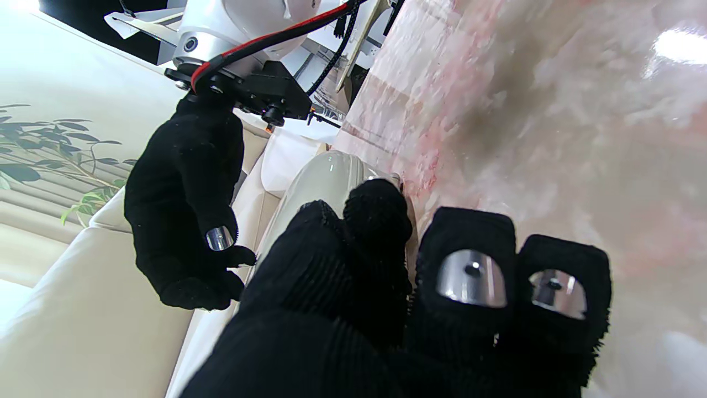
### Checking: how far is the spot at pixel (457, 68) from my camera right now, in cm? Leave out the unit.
31.3

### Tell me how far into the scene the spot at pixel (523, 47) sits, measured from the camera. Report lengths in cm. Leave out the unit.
22.3

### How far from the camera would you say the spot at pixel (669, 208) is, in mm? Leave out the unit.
107

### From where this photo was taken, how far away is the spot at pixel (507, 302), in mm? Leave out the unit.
61

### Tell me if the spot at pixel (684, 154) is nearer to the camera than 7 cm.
No

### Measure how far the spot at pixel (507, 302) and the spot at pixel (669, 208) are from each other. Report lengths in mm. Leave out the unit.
97

